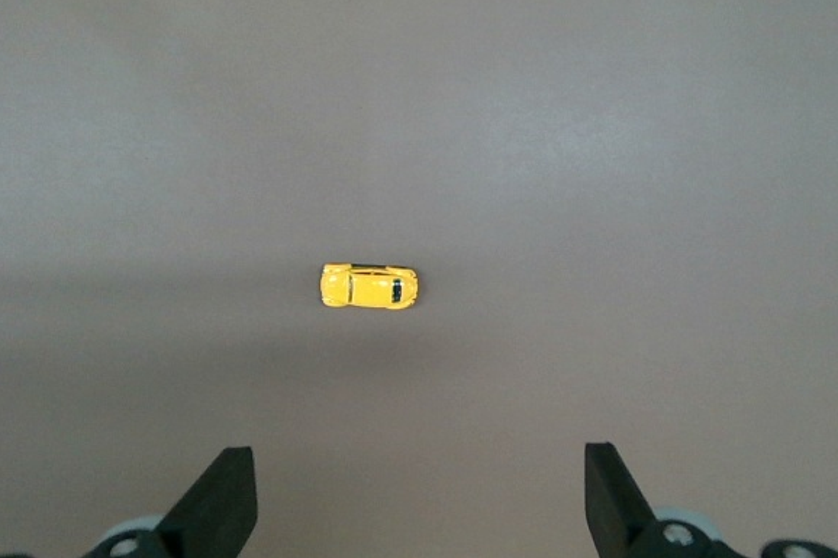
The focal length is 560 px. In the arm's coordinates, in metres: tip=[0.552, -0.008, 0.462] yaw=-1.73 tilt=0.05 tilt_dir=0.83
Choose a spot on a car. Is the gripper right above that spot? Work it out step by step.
Car: at (367, 286)
Where the gripper would land: (463, 265)
Offset right in the picture: about -0.102 m
Offset up in the picture: about -0.016 m
Picture right, in the arm's axes = (cos(yaw), sin(yaw)) = (cos(-1.73), sin(-1.73)) = (-0.159, -0.987)
Picture up, in the arm's axes = (-sin(yaw), cos(yaw)) = (0.987, -0.159)
Move = offset right * picture right + offset up * picture up = -0.102 * (-0.159, -0.987) + (-0.016) * (0.987, -0.159) = (0.000, 0.103) m
Target = tip + move = (0.552, -0.008) + (0.000, 0.103) = (0.552, 0.095) m
Length of the move = sqrt(0.000^2 + 0.103^2) = 0.103 m
Lined up (within 0.02 m)? 0.103 >= 0.02, so no
